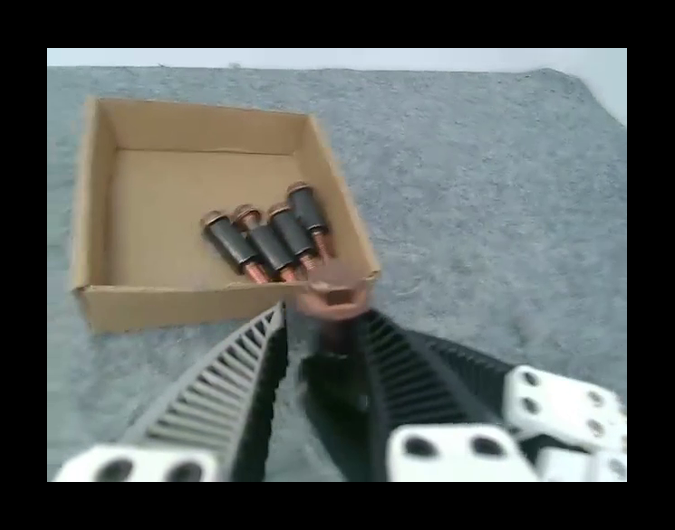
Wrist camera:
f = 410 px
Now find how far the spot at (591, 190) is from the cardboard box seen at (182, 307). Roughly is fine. Roughly 40cm in a straight line.
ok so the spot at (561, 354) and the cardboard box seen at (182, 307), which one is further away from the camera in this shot The more distant is the spot at (561, 354).
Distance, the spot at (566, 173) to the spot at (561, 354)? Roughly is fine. Roughly 24cm.
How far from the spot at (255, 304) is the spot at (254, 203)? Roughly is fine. 10cm
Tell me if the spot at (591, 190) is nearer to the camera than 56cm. Yes
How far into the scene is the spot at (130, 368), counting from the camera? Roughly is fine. The spot at (130, 368) sits about 20cm away.
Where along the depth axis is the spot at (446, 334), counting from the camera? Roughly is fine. That's 25cm.
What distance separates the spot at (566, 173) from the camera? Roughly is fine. About 42cm.
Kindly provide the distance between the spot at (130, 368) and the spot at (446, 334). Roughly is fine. Estimated: 18cm.
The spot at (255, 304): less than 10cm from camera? No
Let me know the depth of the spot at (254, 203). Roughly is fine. That's 29cm.
